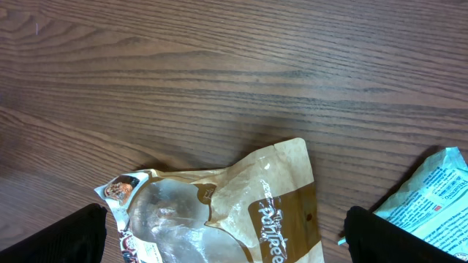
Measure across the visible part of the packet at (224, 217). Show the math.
Real span ≈ 20.4 cm
Edge pixels: (120, 239), (315, 199)
Span in pixels = √((315 - 120)² + (239 - 199)²) = 199 px
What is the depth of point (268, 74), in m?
0.235
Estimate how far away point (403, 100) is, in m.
0.212
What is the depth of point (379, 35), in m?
0.211
